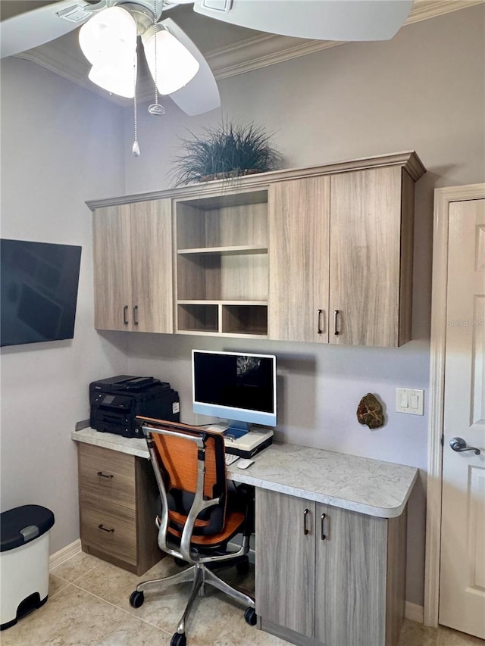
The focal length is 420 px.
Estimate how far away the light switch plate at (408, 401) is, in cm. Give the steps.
Endpoints: (395, 401), (424, 401)
Real size ≈ 14.7 cm
Size in pixels = 424 - 395 = 29 px
Depth = focal length * real size / size in pixels = 420 * 14.7 / 29 = 212.9 cm
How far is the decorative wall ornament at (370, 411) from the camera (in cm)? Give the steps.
Endpoints: (370, 392), (370, 429)
Real size ≈ 19.6 cm
Size in pixels = 429 - 392 = 37 px
Depth = focal length * real size / size in pixels = 420 * 19.6 / 37 = 222.5 cm
